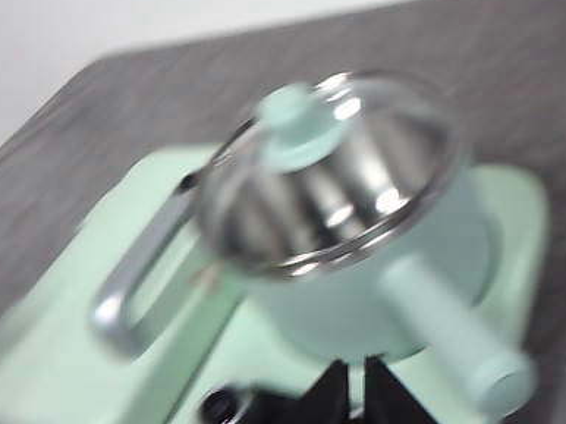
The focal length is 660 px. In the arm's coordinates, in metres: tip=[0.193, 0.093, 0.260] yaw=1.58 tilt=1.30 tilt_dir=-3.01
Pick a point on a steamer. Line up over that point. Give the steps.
Steamer: at (357, 291)
Going straight down, the gripper lands: below the image
Offset right in the image: about -0.049 m
Offset up in the image: about 0.152 m
Image right, in the arm's axes = (cos(yaw), sin(yaw)) = (cos(1.58), sin(1.58)) = (-0.009, 1.000)
Image up, in the arm's axes = (-sin(yaw), cos(yaw)) = (-1.000, -0.009)
Move = offset right * image right + offset up * image up = -0.049 * (-0.009, 1.000) + 0.152 * (-1.000, -0.009) = (-0.152, -0.050) m
Goal = tip + move = (0.193, 0.093) + (-0.152, -0.050) = (0.041, 0.043) m
Distance to move = sqrt((-0.152)^2 + (-0.050)^2) = 0.160 m
Lined up before the move (within 0.02 m)? 0.160 >= 0.02, so no
